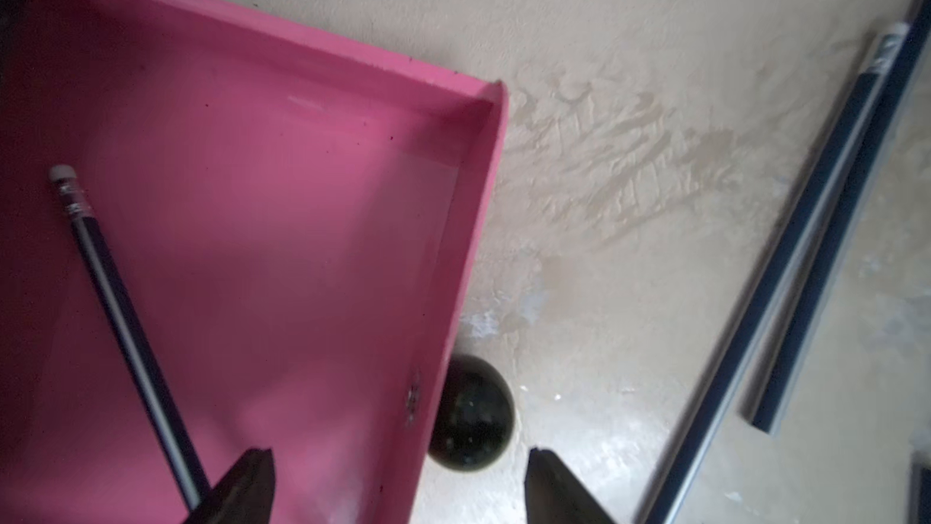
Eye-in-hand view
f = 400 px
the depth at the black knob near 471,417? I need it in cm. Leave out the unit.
11.4
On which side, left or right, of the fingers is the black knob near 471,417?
right
